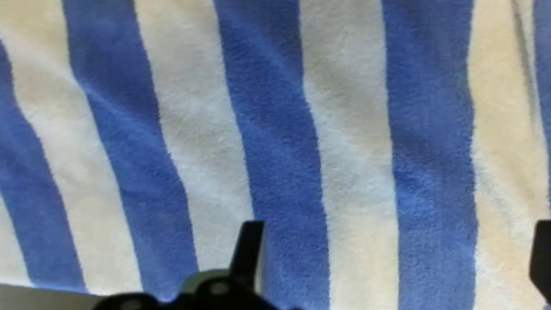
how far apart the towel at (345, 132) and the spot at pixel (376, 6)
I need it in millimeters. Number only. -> 104
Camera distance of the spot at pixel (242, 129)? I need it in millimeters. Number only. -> 437
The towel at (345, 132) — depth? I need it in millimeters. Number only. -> 418
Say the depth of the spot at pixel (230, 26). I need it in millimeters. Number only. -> 414
